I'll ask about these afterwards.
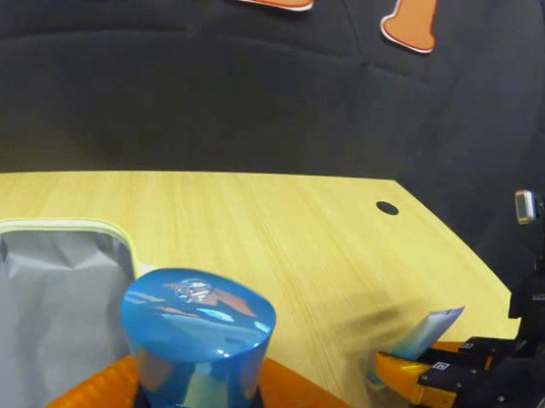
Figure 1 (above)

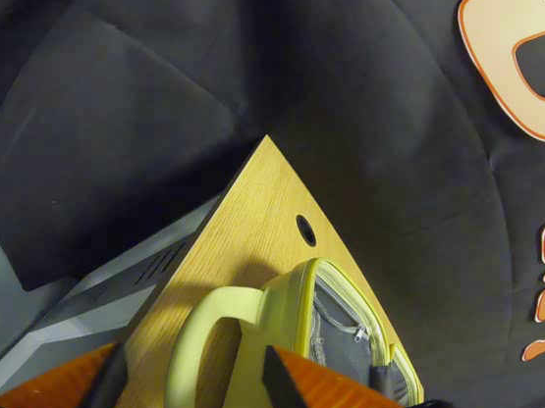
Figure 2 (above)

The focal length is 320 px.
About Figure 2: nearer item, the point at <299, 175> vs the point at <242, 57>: the point at <242, 57>
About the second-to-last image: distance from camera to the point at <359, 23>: 495 millimetres
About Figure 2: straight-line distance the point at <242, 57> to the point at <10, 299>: 894 millimetres
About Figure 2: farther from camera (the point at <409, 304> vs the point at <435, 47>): the point at <409, 304>
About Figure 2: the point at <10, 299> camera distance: 599 millimetres
